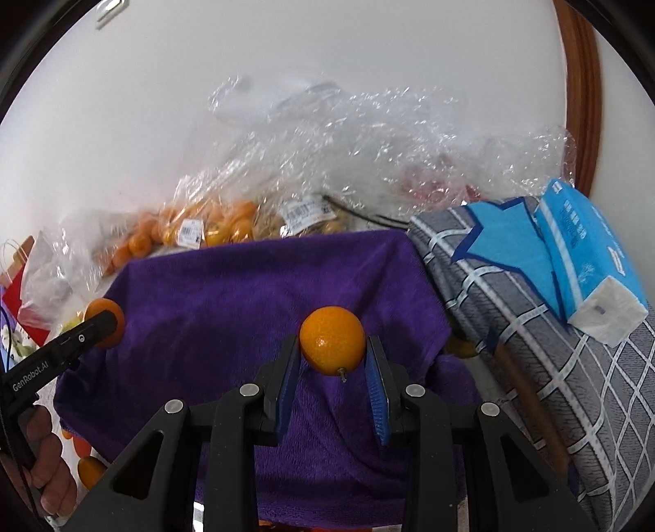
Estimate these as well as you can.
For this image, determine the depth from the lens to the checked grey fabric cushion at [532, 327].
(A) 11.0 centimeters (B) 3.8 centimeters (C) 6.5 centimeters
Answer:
A
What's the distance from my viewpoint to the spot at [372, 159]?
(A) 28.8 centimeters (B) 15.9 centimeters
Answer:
A
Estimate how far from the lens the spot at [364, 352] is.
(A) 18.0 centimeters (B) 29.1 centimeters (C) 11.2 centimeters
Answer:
C
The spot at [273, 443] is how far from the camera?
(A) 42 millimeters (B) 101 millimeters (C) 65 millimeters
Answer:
C
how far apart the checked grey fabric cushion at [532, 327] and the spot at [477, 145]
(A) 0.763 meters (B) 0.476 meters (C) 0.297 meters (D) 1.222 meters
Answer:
C
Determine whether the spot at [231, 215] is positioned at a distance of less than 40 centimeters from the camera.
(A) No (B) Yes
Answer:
B
